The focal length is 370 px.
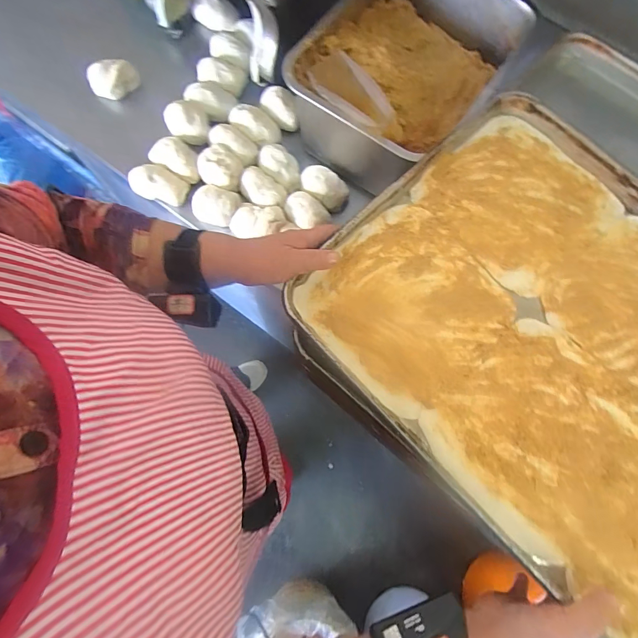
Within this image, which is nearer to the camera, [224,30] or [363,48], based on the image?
[363,48]

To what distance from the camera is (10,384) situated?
18.7cm

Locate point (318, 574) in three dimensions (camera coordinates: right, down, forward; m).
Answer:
(-0.001, 0.801, 1.153)

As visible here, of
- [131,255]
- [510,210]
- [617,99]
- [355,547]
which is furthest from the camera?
[355,547]

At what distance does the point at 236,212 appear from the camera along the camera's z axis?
0.570 meters

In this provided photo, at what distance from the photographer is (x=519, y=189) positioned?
0.441 meters

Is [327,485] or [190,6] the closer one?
[190,6]

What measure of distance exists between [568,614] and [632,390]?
8.74 inches

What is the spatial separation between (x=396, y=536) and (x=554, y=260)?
106.5 centimetres

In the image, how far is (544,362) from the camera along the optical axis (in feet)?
1.272

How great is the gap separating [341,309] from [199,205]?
0.327 m

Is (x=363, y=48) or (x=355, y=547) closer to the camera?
(x=363, y=48)

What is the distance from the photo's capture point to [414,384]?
14.86 inches

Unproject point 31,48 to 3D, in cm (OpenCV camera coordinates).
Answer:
(-60.1, -56.6, 77.0)

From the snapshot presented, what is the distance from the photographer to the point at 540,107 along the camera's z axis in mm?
449

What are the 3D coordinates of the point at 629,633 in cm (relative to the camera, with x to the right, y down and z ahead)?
(27.5, 27.8, 32.6)

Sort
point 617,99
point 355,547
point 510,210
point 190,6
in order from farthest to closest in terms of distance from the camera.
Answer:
point 355,547 → point 190,6 → point 617,99 → point 510,210

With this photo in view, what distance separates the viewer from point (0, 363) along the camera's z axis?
0.188 metres

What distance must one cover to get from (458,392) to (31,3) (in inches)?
43.35

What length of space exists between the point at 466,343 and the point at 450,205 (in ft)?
0.527

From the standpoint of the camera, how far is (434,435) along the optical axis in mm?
367

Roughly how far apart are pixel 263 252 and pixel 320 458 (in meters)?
1.058

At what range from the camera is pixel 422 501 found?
1.178 meters
